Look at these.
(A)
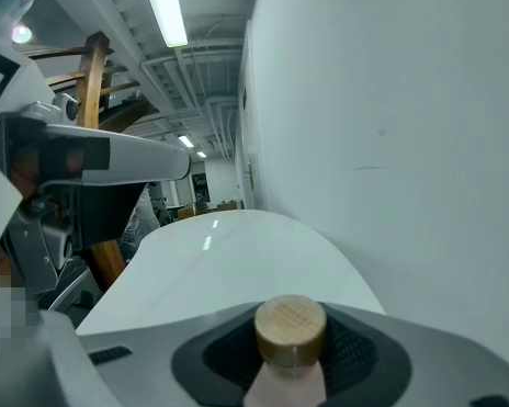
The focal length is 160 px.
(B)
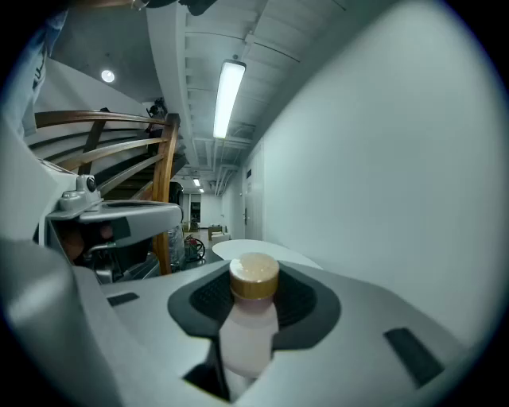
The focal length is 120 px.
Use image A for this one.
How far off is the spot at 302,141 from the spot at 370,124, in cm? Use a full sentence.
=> The distance from the spot at 370,124 to the spot at 302,141 is 16.8 cm.
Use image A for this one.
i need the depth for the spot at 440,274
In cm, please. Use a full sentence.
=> From where the picture was taken, the spot at 440,274 is about 7.1 cm away.
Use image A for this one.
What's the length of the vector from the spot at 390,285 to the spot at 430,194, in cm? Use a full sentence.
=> The actual distance between the spot at 390,285 and the spot at 430,194 is close to 11.0 cm.
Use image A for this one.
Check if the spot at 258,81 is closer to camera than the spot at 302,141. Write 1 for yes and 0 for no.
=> 0
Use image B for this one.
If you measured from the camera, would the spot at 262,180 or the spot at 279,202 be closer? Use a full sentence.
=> Between the spot at 262,180 and the spot at 279,202, the one closer to the camera is the spot at 279,202.
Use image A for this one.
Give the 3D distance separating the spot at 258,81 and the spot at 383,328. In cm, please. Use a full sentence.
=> The vector from the spot at 258,81 to the spot at 383,328 has a length of 71.1 cm.
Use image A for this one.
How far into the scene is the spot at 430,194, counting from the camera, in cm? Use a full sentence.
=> From the lens, the spot at 430,194 is about 8.3 cm away.
